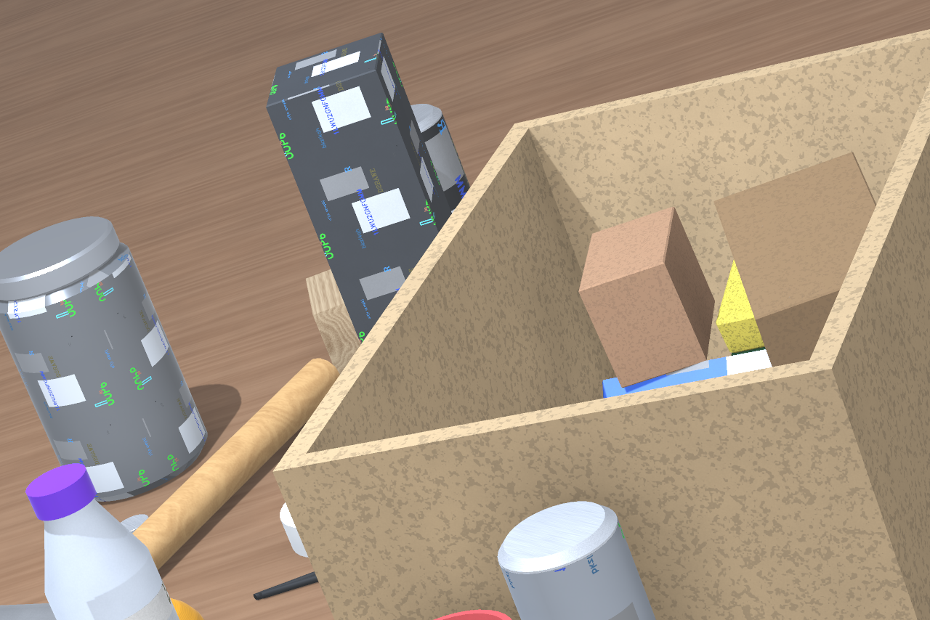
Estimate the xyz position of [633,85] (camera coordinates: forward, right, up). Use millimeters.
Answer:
(2247, 120, 160)

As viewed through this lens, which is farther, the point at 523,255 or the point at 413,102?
the point at 413,102

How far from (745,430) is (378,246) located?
0.52m

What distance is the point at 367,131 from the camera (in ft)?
5.79

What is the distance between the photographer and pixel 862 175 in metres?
1.58

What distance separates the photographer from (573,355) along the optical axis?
168.8 cm

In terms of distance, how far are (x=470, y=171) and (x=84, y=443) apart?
1.460 ft

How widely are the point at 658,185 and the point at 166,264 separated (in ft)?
2.13

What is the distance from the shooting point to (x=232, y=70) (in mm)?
2652

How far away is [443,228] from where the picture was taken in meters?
1.59

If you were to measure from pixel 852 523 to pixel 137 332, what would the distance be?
652mm

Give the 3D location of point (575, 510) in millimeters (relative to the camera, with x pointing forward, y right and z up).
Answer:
(1328, 46, -84)

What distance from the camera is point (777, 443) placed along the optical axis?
1302 mm

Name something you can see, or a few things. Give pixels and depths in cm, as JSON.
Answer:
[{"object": "bottle", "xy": [93, 555], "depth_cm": 146.8}, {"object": "box", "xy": [797, 249], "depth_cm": 154.3}]

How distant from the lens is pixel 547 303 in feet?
5.47

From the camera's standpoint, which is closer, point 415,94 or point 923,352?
point 923,352

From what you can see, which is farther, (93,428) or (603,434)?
(93,428)

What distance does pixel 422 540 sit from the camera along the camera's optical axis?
1.38 m
